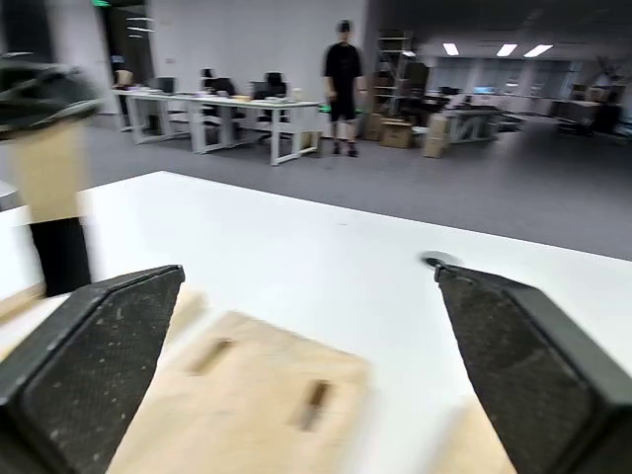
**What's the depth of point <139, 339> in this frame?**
75mm, roughly.

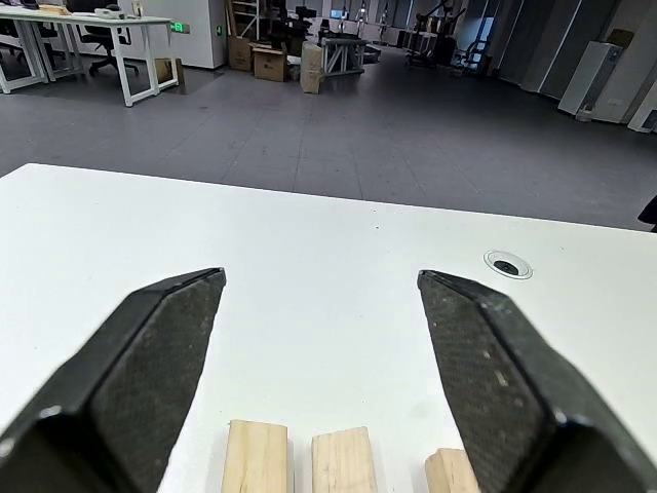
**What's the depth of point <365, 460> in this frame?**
184mm, roughly.

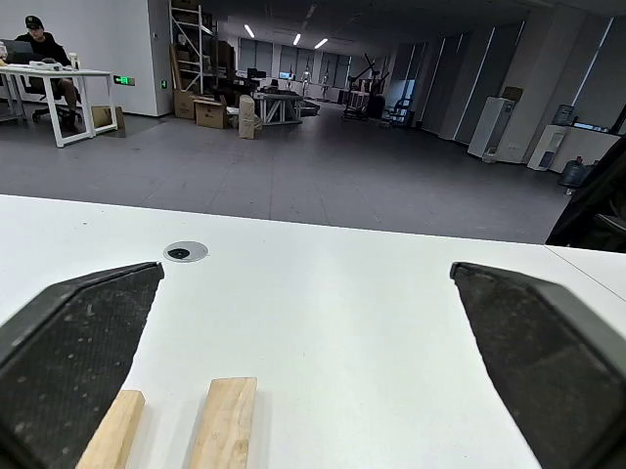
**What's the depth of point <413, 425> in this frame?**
251mm, roughly.

